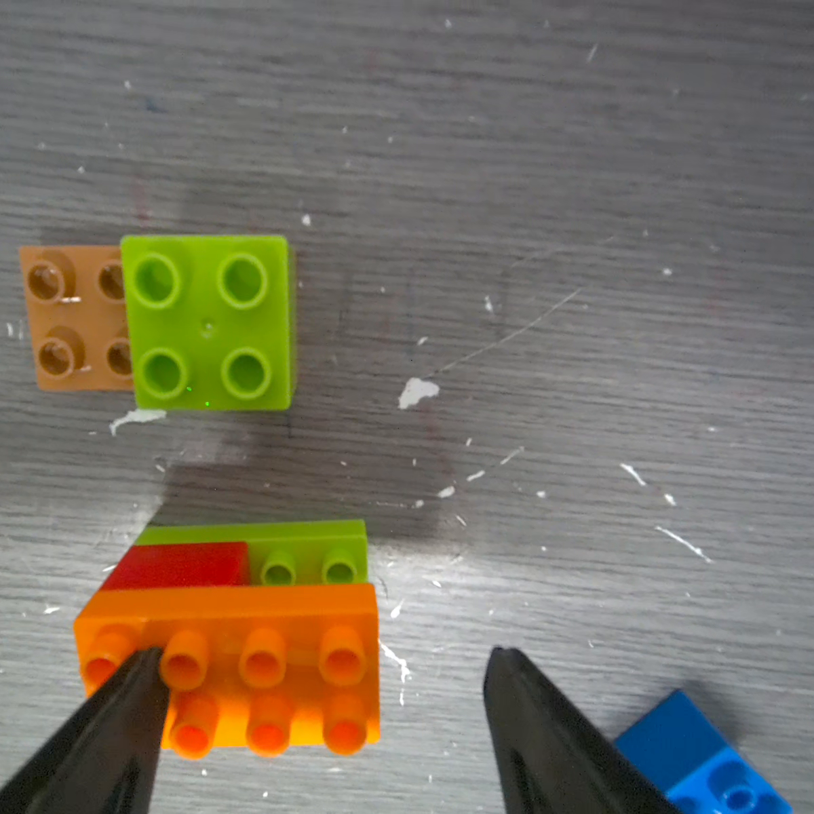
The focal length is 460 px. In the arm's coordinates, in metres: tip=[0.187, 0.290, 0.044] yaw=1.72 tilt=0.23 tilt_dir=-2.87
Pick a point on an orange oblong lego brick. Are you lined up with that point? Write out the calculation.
Orange oblong lego brick: pixel (270, 673)
Where the gripper would land: (344, 669)
Gap right in the image ≈ -0.014 m
Gap up in the image ≈ 0.003 m
Image right, in the arm's axes = (cos(yaw), sin(yaw)) = (cos(1.72), sin(1.72)) = (-0.149, 0.989)
Image up, in the arm's axes = (-sin(yaw), cos(yaw)) = (-0.989, -0.149)
Move = gap right × image right + gap up × image up = -0.014 × (-0.149, 0.989) + 0.003 × (-0.989, -0.149) = (-0.001, -0.014) m
New position = tip + move = (0.187, 0.290) + (-0.001, -0.014) = (0.186, 0.276) m
Distance to move = √((-0.001)² + (-0.014)²) = 0.014 m
Lined up (within 0.02 m)? 0.014 < 0.02, so yes
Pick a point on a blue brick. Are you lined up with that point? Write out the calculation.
Blue brick: pixel (681, 753)
Where the gripper would land: (344, 669)
Gap right in the image ≈ 0.096 m
Gap up in the image ≈ -0.048 m
Image right, in the arm's axes = (cos(yaw), sin(yaw)) = (cos(1.72), sin(1.72)) = (-0.149, 0.989)
Image up, in the arm's axes = (-sin(yaw), cos(yaw)) = (-0.989, -0.149)
Move = gap right × image right + gap up × image up = 0.096 × (-0.149, 0.989) + (-0.048) × (-0.989, -0.149) = (0.033, 0.102) m
New position = tip + move = (0.187, 0.290) + (0.033, 0.102) = (0.220, 0.392) m
Distance to move = √(0.033² + 0.102²) = 0.107 m
Lined up (within 0.02 m)? 0.107 ≥ 0.02, so no
